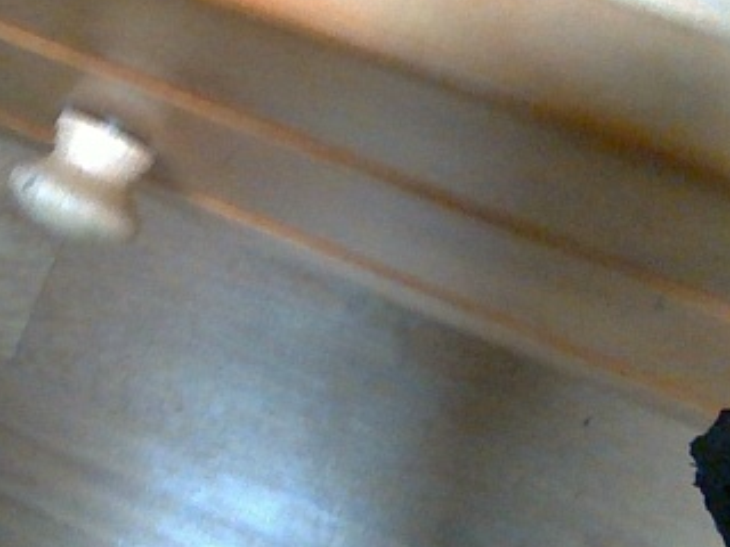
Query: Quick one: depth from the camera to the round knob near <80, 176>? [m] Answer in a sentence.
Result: The round knob near <80, 176> has a depth from the camera of 0.153 m.
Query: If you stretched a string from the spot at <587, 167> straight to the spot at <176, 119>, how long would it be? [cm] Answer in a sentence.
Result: A string stretched from the spot at <587, 167> to the spot at <176, 119> would measure 6.9 cm.
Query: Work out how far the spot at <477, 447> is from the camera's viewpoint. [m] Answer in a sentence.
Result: The spot at <477, 447> is at a depth of 0.468 m.
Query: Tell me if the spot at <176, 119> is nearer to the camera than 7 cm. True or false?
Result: false
